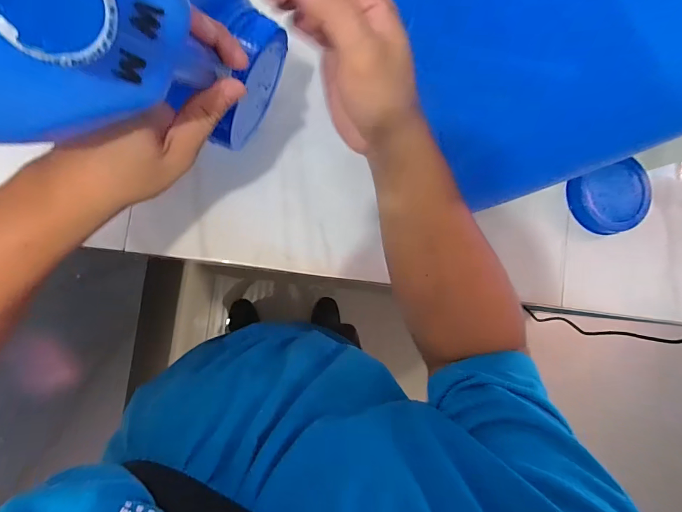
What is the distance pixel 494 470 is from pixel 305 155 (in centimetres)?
40.7

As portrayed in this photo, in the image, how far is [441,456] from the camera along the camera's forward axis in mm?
246

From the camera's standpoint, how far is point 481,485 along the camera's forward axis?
0.223 metres

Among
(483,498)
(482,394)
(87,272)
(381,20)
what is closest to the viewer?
(483,498)

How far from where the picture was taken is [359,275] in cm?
51.5

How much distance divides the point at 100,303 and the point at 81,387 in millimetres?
155

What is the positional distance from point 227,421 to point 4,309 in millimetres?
173

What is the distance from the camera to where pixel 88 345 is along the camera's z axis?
738 mm

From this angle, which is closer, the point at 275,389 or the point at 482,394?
the point at 482,394

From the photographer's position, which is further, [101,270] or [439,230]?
[101,270]

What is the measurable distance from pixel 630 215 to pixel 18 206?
2.284 feet

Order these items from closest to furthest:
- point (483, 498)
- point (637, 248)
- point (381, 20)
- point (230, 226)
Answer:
point (483, 498), point (381, 20), point (230, 226), point (637, 248)

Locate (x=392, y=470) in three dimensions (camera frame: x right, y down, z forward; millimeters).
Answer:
(32, 132, 242)

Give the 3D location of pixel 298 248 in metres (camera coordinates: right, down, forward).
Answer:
(-0.056, -0.011, 0.523)

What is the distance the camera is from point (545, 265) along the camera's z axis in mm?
574

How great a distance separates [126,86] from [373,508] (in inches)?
9.86

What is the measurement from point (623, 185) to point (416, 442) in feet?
1.630

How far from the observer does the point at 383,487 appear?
0.230 metres

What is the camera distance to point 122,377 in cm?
87.9

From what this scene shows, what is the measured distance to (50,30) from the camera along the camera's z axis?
0.436 feet

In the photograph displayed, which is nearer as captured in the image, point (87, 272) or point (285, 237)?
point (285, 237)

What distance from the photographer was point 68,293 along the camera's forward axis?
65.1 centimetres

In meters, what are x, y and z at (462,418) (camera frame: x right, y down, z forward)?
(0.085, 0.114, 0.274)
